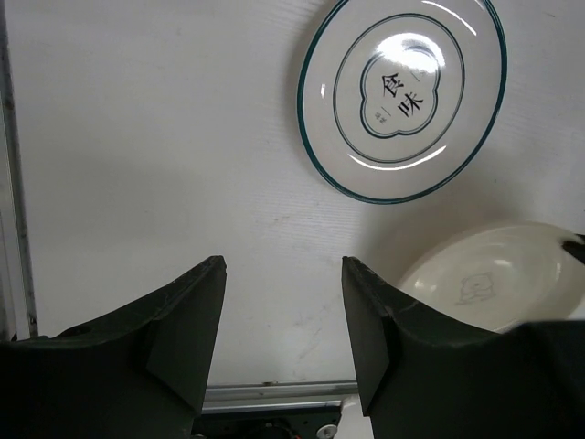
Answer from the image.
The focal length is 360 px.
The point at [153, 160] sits 27.5 centimetres from the camera.
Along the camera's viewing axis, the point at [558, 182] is 37.8 centimetres out.
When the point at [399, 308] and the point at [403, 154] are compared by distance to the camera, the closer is the point at [399, 308].
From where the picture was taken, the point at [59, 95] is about 24.2 centimetres away.
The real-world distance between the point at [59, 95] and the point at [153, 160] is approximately 7.2 centimetres.
